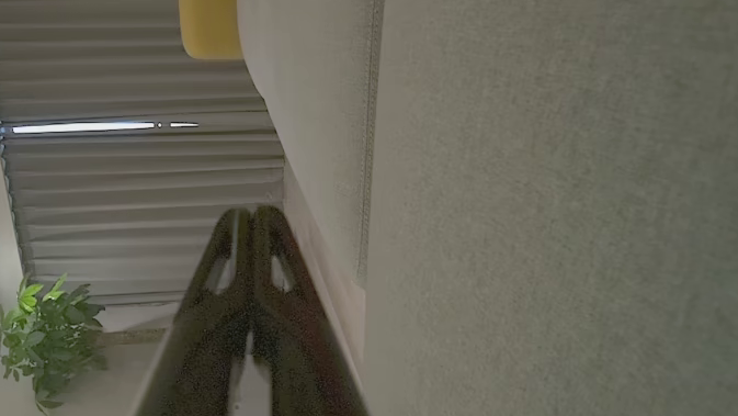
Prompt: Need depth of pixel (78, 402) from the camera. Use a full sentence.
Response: The camera is separated from pixel (78, 402) by 309.2 centimetres.

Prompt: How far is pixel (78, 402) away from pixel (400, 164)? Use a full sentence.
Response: From pixel (78, 402) to pixel (400, 164) it is 351.6 centimetres.

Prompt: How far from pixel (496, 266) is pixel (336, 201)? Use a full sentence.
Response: Pixel (336, 201) and pixel (496, 266) sit about 45.2 centimetres from each other.

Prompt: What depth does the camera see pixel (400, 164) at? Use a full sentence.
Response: The estimated depth of pixel (400, 164) from the camera is 33.4 centimetres.

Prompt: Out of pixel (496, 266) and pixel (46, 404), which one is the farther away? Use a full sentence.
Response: Between pixel (496, 266) and pixel (46, 404), the one lying at greater depth is pixel (46, 404).

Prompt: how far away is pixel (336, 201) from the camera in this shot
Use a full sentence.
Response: From the lens, pixel (336, 201) is about 67.2 centimetres away.

